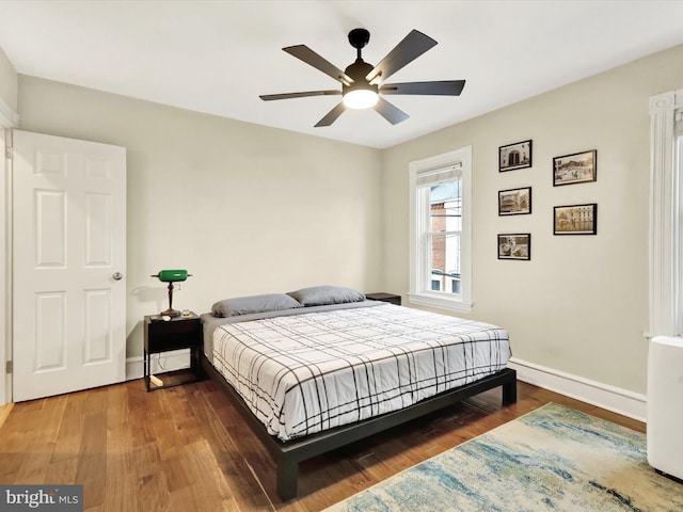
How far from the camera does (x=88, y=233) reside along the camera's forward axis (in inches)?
120

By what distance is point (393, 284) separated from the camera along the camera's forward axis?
5016 mm

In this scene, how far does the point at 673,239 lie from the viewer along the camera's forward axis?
97.4 inches

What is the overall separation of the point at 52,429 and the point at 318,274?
2875 millimetres

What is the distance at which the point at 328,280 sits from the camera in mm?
4629

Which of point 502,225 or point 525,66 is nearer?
point 525,66

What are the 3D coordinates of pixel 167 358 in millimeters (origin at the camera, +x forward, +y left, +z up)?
(3529, 1750, -1033)

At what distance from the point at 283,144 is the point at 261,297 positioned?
1.88m

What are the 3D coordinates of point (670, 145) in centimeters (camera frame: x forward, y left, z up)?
(246, -230, 77)

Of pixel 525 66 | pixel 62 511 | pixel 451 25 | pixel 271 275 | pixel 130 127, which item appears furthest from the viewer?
pixel 271 275

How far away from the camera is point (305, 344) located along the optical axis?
96.6 inches

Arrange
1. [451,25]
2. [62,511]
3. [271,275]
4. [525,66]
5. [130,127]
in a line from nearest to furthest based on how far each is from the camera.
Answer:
[62,511]
[451,25]
[525,66]
[130,127]
[271,275]

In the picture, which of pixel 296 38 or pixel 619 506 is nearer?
pixel 619 506

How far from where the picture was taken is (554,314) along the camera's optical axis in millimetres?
3168

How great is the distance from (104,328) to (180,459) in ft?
5.46

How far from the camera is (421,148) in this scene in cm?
450

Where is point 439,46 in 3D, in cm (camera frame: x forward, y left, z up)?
(251, -70, 149)

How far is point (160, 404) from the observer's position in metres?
2.82

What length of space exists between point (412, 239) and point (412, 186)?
70 centimetres

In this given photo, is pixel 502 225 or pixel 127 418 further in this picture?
pixel 502 225

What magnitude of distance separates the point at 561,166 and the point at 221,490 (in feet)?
11.4

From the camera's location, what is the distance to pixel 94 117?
3193 millimetres

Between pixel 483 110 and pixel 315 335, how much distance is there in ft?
9.34
